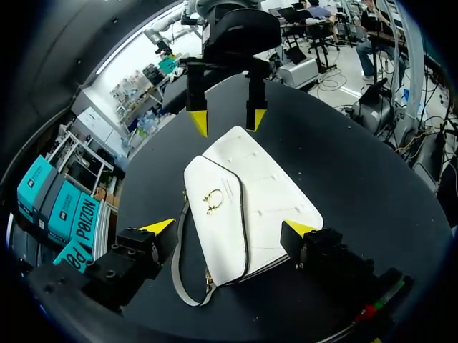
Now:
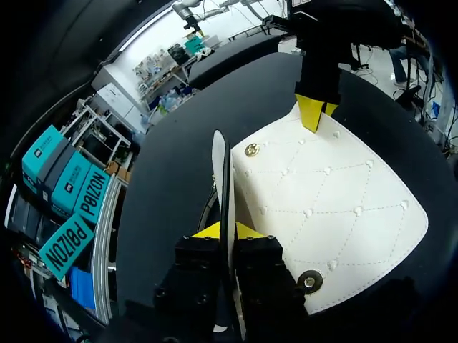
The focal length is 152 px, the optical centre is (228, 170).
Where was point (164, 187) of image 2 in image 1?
[149, 209]
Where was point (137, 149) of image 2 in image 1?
[121, 174]
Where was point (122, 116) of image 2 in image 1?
[102, 140]
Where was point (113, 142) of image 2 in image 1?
[96, 167]
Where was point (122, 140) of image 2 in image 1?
[105, 165]
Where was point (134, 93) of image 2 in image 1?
[113, 117]
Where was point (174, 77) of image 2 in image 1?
[150, 98]
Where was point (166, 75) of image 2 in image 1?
[142, 96]
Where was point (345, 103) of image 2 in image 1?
[285, 123]
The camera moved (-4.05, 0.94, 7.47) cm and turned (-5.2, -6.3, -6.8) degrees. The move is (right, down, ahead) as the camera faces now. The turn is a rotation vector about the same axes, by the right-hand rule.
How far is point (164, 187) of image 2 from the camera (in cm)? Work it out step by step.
Same point in image 1: (149, 209)
Lens distortion: too large to triangulate
Depth ≈ 29.9 cm
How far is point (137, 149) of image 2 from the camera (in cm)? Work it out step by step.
Same point in image 1: (121, 174)
Lens distortion: too large to triangulate
Depth ≈ 313.8 cm
